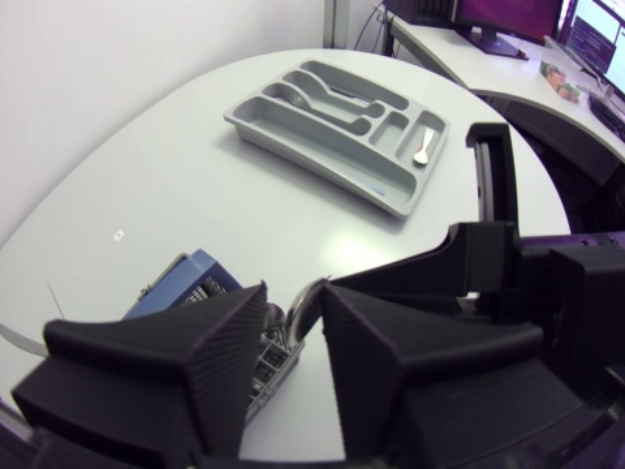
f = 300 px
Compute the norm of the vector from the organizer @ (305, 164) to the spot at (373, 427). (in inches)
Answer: 18 in.
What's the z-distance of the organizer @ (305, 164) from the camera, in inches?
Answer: 19 in.
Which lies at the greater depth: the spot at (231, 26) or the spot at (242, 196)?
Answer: The spot at (231, 26).
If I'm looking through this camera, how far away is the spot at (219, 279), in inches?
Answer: 8 in.
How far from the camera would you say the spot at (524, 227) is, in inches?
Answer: 17 in.
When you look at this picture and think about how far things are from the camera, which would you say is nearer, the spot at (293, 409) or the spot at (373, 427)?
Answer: The spot at (373, 427).
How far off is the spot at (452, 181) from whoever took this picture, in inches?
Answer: 19 in.
